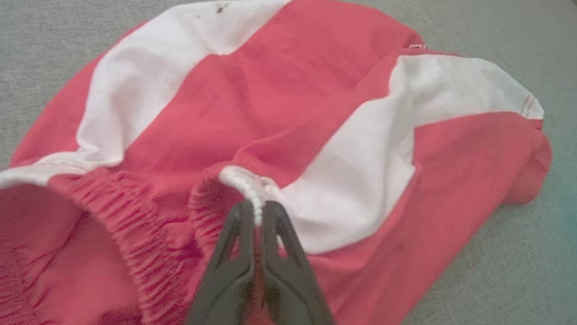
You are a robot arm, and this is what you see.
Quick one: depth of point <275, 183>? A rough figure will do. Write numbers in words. twelve centimetres
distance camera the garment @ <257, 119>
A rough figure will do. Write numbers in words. fifteen centimetres
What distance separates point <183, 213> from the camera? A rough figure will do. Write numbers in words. thirteen centimetres
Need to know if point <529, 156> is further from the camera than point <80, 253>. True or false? true
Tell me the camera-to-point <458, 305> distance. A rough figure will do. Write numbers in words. twenty centimetres
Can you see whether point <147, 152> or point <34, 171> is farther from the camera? point <147, 152>
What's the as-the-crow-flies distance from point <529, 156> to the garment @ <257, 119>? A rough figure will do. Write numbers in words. sixteen centimetres
